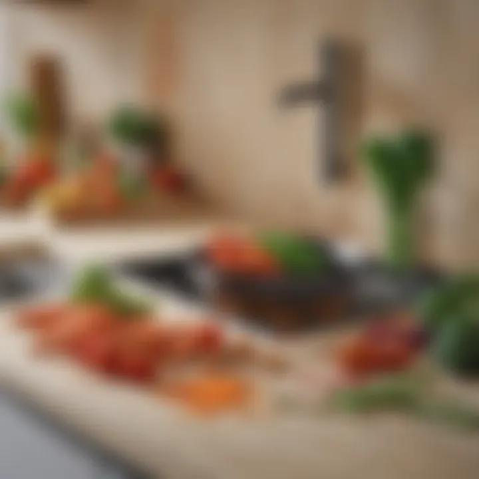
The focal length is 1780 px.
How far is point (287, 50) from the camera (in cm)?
381.1
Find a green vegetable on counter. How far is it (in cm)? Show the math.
Location: (401, 186)
Edges: (400, 133), (401, 267)
Span in pixels = √((401 - 400)² + (267 - 133)²) = 134 px
Physical span ≈ 26.0 cm
Distance from the camera = focal length · physical span / span in pixels = 1780 · 26.0 / 134 = 345.4 cm
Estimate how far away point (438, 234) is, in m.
3.51
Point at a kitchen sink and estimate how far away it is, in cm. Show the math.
Location: (360, 273)
Edges: (115, 267), (440, 281)
Span in pixels = √((440 - 115)² + (281 - 267)²) = 325 px
Physical span ≈ 62.5 cm
Distance from the camera = focal length · physical span / span in pixels = 1780 · 62.5 / 325 = 342.3 cm
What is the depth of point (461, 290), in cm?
307.6
